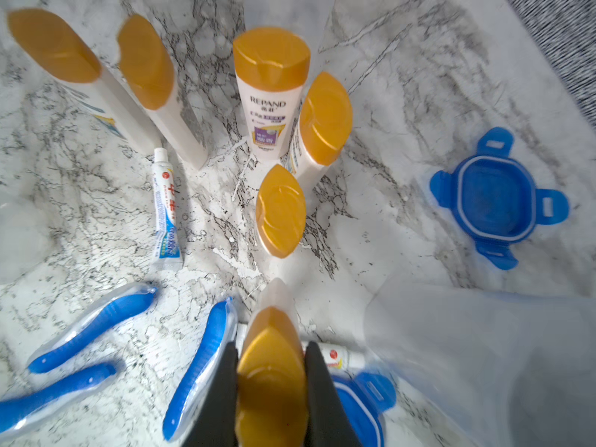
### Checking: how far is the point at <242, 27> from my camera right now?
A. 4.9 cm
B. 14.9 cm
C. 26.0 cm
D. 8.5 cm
C

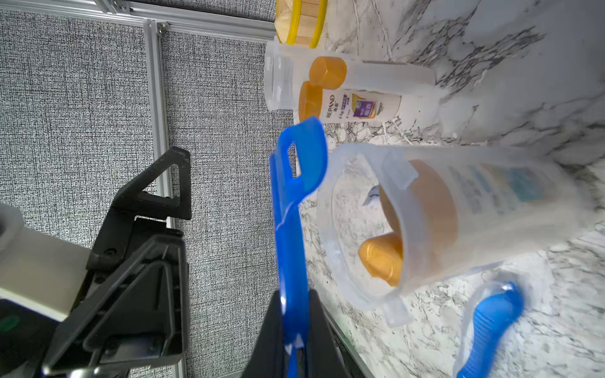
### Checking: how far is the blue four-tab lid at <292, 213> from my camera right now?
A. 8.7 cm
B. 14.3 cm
A

